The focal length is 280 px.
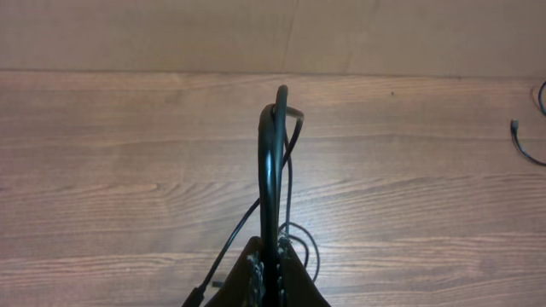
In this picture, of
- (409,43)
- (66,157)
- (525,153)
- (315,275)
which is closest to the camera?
(315,275)

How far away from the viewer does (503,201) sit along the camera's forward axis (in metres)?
0.570

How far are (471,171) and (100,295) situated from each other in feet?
2.430

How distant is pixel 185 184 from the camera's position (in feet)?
1.702

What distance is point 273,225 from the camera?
86 millimetres

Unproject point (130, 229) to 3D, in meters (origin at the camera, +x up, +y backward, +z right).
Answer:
(-0.132, -0.479, -0.248)

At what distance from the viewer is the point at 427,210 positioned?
1.793 ft

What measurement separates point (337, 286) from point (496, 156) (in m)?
0.465

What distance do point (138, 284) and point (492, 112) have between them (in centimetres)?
83.2

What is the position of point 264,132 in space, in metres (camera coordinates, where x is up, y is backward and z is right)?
(0.007, -0.091, -0.003)

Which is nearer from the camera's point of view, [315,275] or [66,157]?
[315,275]

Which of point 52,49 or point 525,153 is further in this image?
point 525,153

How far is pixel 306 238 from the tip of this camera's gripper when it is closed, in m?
0.430

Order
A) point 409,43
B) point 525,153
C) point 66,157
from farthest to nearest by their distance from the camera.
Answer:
1. point 525,153
2. point 409,43
3. point 66,157

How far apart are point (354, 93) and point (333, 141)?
13.9 cm

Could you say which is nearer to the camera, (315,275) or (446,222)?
(315,275)

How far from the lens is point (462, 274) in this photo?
19.91 inches

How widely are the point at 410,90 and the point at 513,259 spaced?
0.399 metres

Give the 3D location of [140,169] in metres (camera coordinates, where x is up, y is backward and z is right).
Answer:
(-0.029, -0.522, -0.252)

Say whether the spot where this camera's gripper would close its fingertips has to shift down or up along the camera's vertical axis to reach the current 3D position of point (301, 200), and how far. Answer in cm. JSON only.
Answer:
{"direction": "down", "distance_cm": 5.6}

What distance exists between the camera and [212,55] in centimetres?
57.5

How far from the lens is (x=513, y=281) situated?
509 mm

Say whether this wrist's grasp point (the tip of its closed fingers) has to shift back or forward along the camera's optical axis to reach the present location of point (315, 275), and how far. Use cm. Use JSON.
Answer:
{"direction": "forward", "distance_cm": 38.6}

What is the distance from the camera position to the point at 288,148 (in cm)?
56.6

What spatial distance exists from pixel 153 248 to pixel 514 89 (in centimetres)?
90.1

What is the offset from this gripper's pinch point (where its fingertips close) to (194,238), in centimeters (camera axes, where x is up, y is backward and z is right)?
(-11.4, -38.9, -13.9)

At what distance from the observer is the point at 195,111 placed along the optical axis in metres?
0.581
